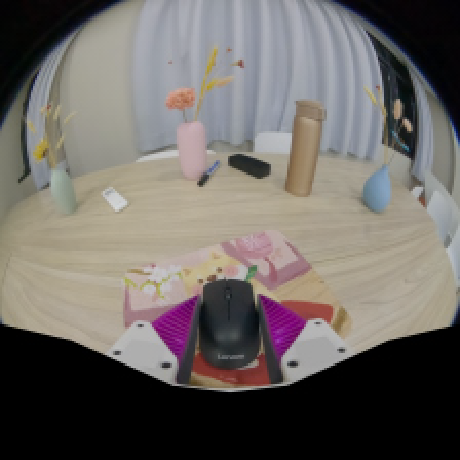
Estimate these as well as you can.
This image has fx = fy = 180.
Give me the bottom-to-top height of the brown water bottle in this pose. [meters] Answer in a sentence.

As it sits, the brown water bottle is 0.208 meters tall.

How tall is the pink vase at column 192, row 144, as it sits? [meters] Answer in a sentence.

In this pose, the height of the pink vase at column 192, row 144 is 0.138 meters.

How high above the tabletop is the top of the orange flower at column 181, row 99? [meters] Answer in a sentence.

The top of the orange flower at column 181, row 99 is 0.229 meters above the tabletop.

